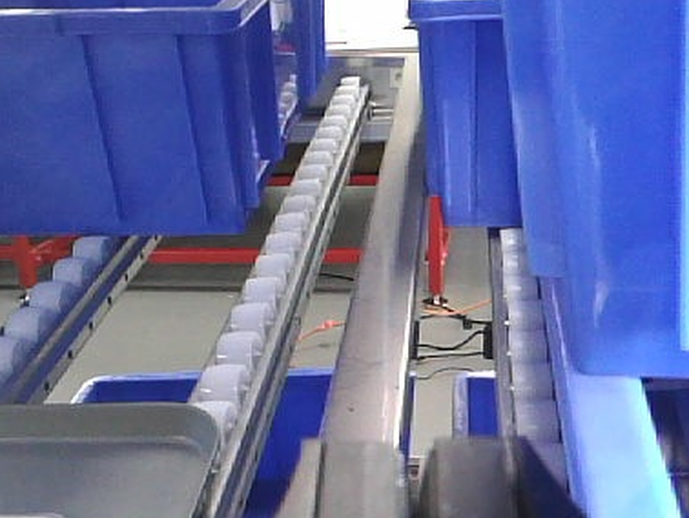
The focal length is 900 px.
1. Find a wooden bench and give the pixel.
I can't tell, because I don't see any wooden bench.
2. What's the depth to point column 183, row 232? Answer in a sentence.
I'd say 697 millimeters.
3. Tell me the distance between point column 298, row 289 and the steel side rail at column 387, row 267. Tell me briefly.
Best guess: 107 millimeters.
4. Estimate the real-world distance between point column 327, row 498 and point column 53, row 376. Answer in a sentence.
I'd say 643 millimeters.
